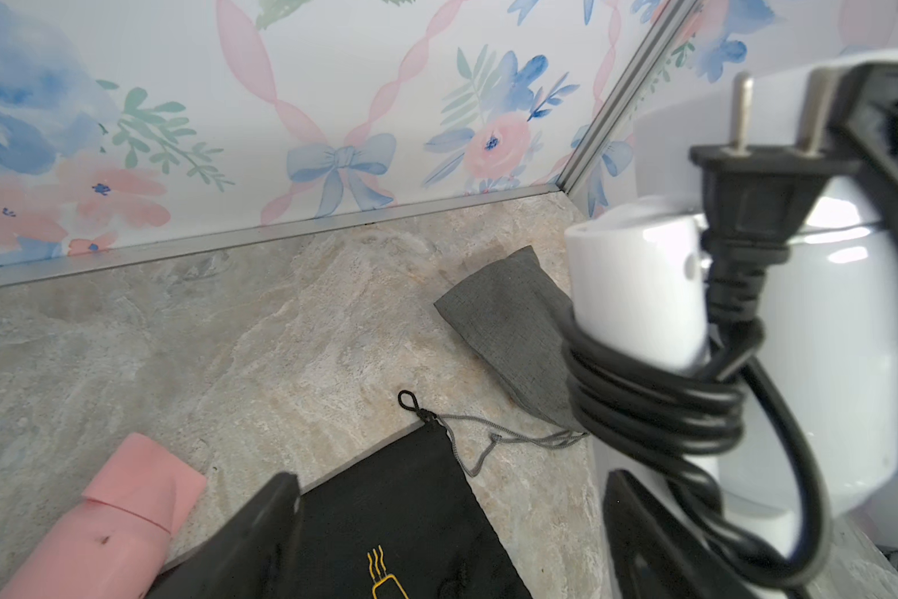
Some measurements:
Mirror this picture across its vertical midline: is the pink hair dryer near [115, 525] now right or left of centre?
Answer:
right
A person stands opposite the camera, facing it. Is 'reach left from the grey pouch near [514, 323]' the right advice for getting the pink hair dryer near [115, 525]?
Answer:
no
